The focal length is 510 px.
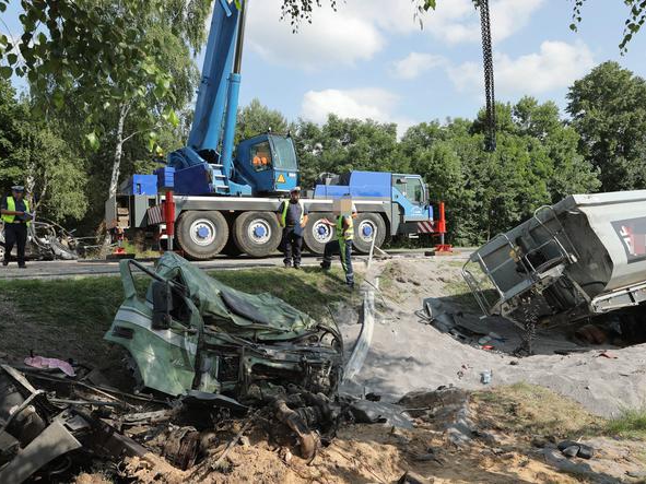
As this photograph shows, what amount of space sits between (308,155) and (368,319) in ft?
96.4

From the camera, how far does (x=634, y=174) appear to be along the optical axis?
33.0m

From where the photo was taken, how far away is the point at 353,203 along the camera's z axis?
12.6 meters

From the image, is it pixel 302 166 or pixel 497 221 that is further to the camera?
pixel 302 166

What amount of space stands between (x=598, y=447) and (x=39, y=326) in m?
5.71

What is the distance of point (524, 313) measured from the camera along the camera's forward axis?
855cm

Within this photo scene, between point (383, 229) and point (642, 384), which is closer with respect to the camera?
point (642, 384)

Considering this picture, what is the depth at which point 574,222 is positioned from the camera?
797 cm

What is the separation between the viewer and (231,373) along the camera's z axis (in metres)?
4.37

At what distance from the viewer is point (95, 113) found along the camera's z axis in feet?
10.8

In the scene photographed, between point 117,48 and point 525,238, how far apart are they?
7258 mm

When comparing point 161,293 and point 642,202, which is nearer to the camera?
point 161,293

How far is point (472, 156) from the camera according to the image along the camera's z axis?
88.5 ft

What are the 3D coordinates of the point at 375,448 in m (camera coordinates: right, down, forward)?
(0.40, 1.56, 3.87)

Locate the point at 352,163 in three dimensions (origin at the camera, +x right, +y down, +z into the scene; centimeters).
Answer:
(200, -535, 3490)

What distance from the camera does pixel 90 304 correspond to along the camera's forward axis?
643 centimetres

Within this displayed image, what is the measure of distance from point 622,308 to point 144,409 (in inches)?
321

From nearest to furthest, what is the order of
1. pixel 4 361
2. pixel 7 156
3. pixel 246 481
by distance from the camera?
1. pixel 246 481
2. pixel 4 361
3. pixel 7 156

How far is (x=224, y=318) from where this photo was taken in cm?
456

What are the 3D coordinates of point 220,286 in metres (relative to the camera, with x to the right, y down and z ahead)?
(-1.01, 0.44, 5.00)

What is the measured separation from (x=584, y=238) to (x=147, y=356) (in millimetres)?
6703

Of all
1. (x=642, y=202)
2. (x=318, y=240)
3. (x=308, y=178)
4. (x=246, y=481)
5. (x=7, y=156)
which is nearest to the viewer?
(x=246, y=481)

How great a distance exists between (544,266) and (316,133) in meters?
31.0
